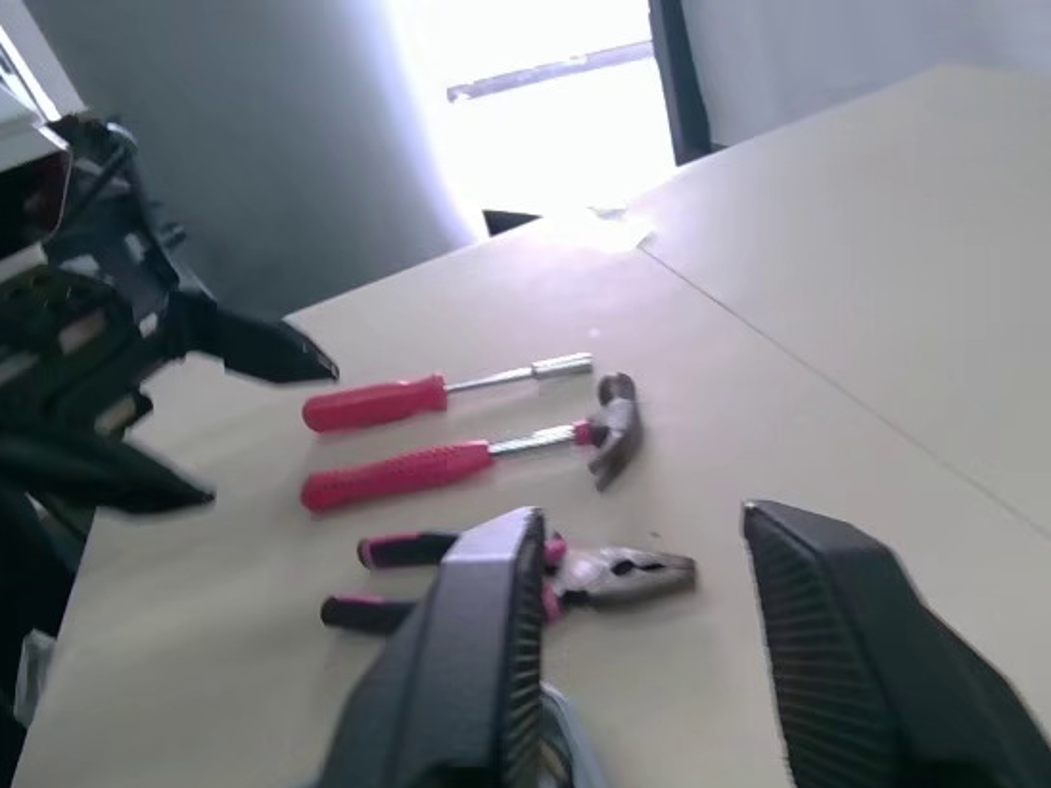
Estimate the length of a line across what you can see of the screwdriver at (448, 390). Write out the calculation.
Real size ≈ 17.1 cm
Edge pixels: (303, 418), (592, 363)
Apparent size = √((592 − 303)² + (418 − 363)²) = 294 px
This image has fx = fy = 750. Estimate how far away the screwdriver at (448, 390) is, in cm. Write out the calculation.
Distance = focal length × real size / apparent size = 750 × 17.1 / 294 = 43.6 cm
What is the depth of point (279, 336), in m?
0.284
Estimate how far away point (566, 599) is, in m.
0.289
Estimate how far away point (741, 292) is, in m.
0.467
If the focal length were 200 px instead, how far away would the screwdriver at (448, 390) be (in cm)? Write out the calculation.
Distance = focal length × real size / apparent size = 200 × 17.1 / 294 = 11.6 cm
